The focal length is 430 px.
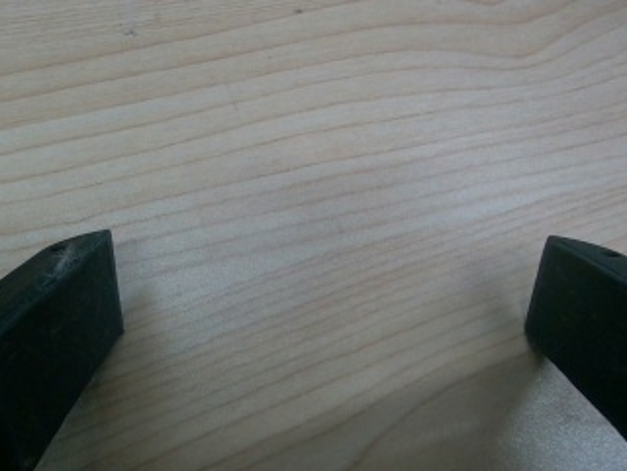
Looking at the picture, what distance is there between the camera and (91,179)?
0.110 metres

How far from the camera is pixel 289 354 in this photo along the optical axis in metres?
0.095

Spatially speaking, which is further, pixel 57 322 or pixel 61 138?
pixel 61 138

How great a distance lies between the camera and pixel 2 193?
106mm

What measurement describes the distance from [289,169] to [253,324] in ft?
0.141

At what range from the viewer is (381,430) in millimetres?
90

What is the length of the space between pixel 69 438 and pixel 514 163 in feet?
0.421

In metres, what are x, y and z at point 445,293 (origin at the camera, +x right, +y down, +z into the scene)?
(0.031, 0.014, 0.104)

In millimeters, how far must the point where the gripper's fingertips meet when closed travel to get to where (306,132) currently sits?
38

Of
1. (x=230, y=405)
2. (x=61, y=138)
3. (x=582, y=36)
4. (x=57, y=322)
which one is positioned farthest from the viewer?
(x=582, y=36)

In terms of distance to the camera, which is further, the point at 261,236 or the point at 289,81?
the point at 289,81

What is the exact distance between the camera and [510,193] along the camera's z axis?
0.117m

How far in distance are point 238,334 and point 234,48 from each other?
90mm

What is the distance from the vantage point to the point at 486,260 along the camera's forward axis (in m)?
0.108

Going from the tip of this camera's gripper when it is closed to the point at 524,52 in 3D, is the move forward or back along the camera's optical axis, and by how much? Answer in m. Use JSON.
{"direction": "forward", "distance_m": 0.026}

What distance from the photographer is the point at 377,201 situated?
11.3 cm

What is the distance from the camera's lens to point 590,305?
0.073 meters

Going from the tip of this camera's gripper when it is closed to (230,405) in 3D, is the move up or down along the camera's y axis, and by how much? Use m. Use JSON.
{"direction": "down", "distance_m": 0.029}

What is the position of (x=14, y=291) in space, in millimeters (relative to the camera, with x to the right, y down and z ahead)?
(-45, 8, 61)

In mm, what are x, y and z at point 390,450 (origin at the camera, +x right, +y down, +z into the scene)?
(16, 44, 88)

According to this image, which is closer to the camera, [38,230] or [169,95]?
[38,230]

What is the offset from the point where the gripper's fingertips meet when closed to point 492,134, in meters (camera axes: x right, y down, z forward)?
(0.049, -0.036, 0.011)

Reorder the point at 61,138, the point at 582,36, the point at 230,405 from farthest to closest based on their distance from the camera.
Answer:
the point at 582,36, the point at 61,138, the point at 230,405

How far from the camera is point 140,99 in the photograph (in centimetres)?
12.2

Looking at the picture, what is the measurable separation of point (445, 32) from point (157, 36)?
0.093 metres

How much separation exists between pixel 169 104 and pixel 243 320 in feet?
0.222

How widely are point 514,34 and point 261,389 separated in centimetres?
13.5
